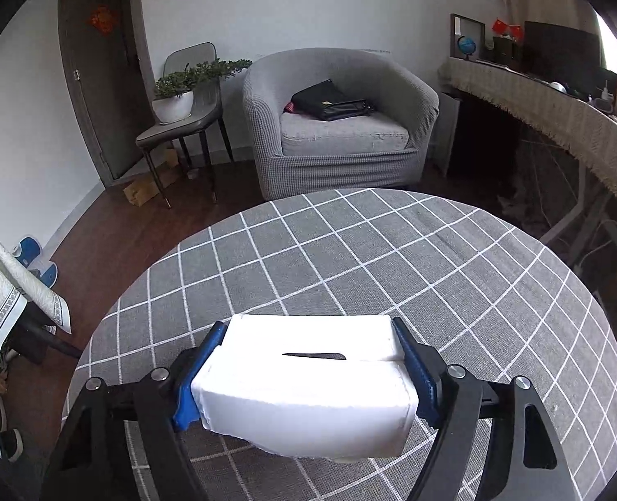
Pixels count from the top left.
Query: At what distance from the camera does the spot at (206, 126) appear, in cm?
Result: 97.8 centimetres.
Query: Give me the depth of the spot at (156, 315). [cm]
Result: 15.9 centimetres.
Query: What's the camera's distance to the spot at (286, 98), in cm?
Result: 105.2 centimetres.
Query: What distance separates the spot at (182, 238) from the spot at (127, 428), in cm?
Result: 105.4 centimetres.
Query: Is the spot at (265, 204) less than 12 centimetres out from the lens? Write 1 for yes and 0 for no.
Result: 0
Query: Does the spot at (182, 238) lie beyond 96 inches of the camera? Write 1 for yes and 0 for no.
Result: 0
